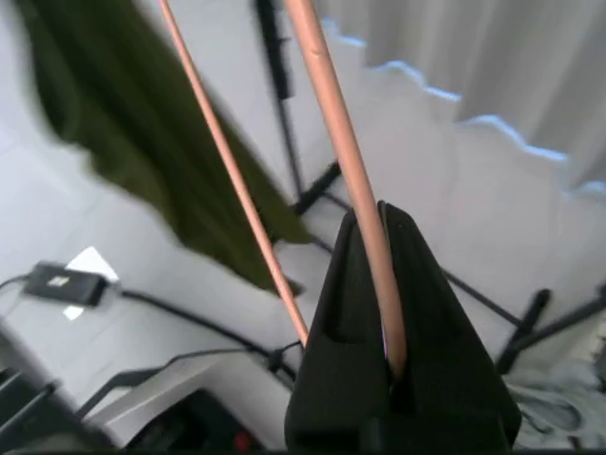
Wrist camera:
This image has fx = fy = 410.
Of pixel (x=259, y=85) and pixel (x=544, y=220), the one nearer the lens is pixel (x=544, y=220).
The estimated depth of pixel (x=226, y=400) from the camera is 0.82 m.
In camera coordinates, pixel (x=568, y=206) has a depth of 1.19 m.
